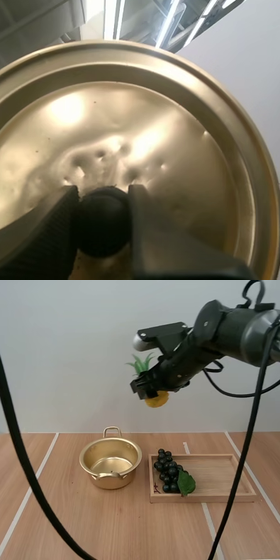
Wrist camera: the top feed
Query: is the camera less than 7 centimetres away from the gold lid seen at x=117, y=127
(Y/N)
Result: N
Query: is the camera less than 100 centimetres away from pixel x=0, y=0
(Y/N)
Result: N
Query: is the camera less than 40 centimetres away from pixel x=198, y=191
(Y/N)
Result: Y
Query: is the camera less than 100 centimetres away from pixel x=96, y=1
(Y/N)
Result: N
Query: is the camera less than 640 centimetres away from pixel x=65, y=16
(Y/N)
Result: Y
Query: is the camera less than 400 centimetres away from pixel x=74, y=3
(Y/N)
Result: Y
